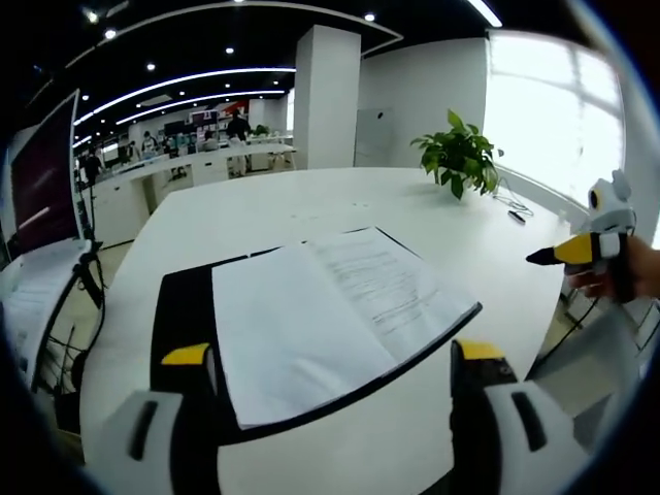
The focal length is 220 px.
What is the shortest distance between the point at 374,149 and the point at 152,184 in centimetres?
348.9

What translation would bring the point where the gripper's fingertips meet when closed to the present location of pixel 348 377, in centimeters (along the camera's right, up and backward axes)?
(1.3, -8.0, -8.5)

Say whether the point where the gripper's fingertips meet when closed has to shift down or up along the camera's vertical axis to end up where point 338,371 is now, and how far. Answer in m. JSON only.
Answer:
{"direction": "down", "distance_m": 0.076}

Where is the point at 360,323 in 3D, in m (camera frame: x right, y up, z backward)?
(0.036, -0.097, -0.266)

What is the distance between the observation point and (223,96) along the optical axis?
4.814 meters

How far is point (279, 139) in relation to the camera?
4431 millimetres

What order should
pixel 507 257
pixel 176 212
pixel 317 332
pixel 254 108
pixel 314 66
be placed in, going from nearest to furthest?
pixel 317 332 < pixel 507 257 < pixel 176 212 < pixel 314 66 < pixel 254 108

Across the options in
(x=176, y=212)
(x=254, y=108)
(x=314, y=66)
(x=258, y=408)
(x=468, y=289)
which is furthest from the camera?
(x=254, y=108)

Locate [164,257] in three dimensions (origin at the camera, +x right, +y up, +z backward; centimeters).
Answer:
(-37.6, -2.2, -38.0)

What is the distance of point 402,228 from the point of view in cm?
53.4

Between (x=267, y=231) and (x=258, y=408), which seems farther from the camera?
(x=267, y=231)

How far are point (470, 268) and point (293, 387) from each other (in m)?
0.400

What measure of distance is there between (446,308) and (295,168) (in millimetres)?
3168

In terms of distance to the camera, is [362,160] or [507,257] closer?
[507,257]

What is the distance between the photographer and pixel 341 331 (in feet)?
0.837

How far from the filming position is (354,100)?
2545 mm

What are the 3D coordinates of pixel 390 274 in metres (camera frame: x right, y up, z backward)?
(0.098, -0.046, -0.354)

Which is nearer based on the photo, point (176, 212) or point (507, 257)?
point (507, 257)

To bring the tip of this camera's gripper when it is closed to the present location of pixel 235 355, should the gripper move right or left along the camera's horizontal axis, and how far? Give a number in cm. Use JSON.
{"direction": "left", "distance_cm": 11.9}

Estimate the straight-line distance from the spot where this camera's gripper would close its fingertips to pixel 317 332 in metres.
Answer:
0.148

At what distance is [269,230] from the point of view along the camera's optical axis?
0.494 meters

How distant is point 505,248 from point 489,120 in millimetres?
2220

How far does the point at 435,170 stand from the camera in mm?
769

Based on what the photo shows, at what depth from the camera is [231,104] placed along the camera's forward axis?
5154mm

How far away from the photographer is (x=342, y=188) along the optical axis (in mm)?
817

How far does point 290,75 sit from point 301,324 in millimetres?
6884

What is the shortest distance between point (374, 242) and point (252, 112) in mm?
7088
